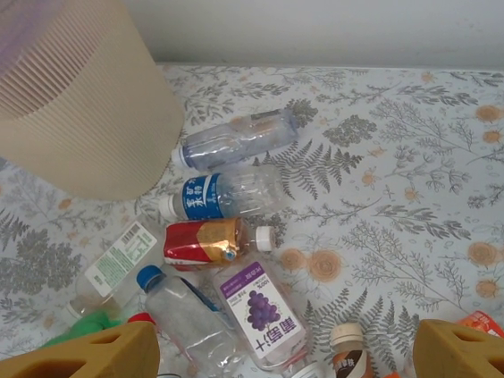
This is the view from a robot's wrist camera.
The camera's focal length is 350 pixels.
Moving sideways at a steady speed, the beige ribbed wastebasket would exit the picture slowest by heading which way, left or right?
Right
Counting the beige ribbed wastebasket and the blue-labelled bottle at column 250, row 190, how many lie further left in the image than the blue-labelled bottle at column 250, row 190: one or none?
One
A caption banner slides in from one edge of the photo. From which edge, bottom or top, must it come to cover the blue-labelled bottle at column 250, row 190 before the beige ribbed wastebasket?
Bottom
